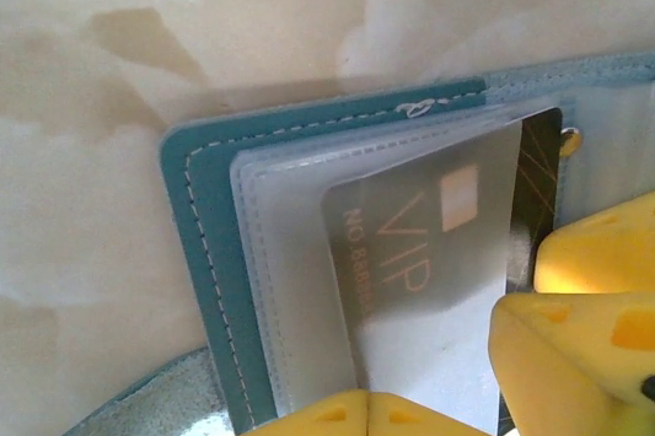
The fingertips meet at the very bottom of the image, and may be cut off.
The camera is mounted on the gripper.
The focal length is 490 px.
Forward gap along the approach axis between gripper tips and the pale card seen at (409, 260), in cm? about 0.9 cm
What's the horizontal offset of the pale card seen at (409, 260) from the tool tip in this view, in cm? right 0.7 cm
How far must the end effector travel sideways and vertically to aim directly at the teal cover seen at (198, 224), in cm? left 2.7 cm / up 4.1 cm
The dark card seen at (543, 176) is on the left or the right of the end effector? right
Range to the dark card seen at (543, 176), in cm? about 9.9 cm
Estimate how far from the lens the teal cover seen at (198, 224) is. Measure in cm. about 7.5 cm
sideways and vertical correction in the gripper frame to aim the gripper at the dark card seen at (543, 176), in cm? right 3.6 cm / up 4.0 cm
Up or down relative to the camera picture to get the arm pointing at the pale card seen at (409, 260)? up
